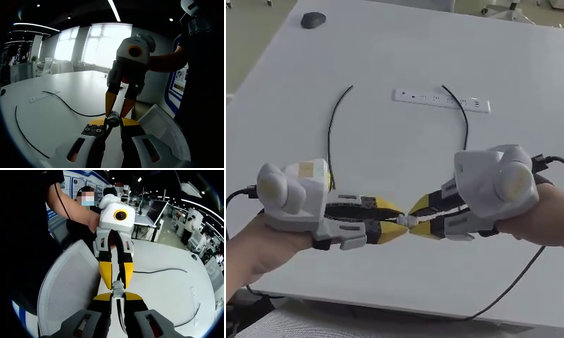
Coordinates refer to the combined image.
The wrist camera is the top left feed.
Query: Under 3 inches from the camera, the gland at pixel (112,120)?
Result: no
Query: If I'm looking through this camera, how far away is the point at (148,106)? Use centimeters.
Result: 246 centimeters
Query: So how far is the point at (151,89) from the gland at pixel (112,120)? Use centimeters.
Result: 254 centimeters
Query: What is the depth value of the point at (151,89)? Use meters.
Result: 2.28 meters
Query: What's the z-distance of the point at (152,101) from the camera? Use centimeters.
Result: 235 centimeters
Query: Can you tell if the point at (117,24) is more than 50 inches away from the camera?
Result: yes
